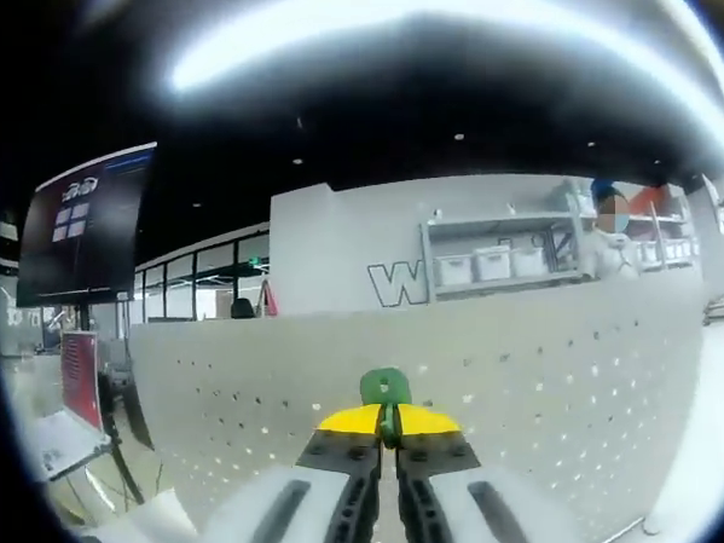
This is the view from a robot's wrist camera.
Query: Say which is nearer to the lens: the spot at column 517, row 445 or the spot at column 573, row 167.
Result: The spot at column 517, row 445
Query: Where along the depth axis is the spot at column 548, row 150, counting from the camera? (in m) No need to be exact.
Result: Roughly 2.1 m
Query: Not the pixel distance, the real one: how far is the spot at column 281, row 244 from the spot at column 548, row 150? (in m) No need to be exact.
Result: Roughly 3.3 m
